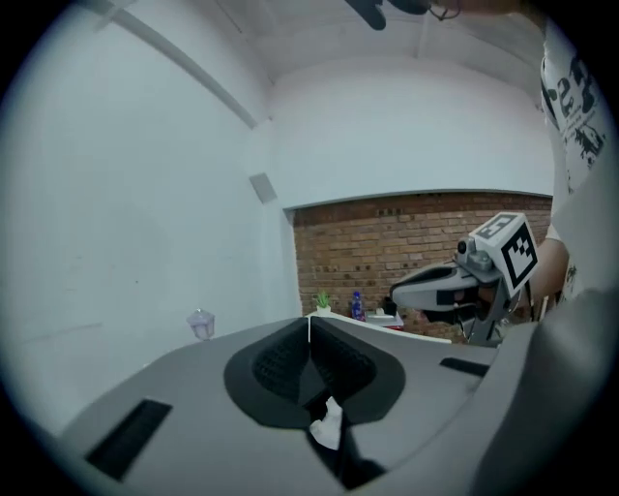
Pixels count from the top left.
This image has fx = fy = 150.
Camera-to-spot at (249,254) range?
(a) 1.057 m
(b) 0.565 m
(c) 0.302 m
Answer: a
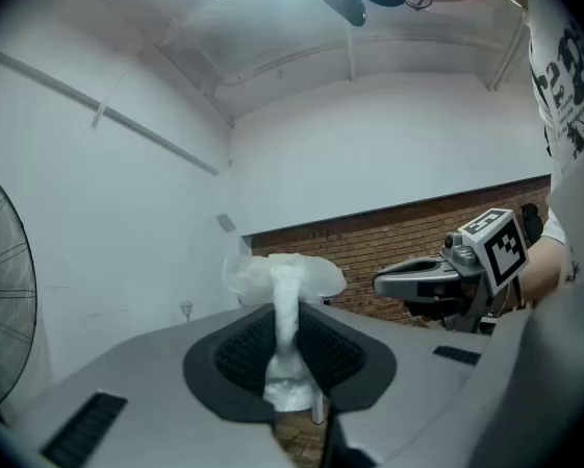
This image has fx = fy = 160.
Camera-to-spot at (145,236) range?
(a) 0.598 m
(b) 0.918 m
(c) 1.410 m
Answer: b
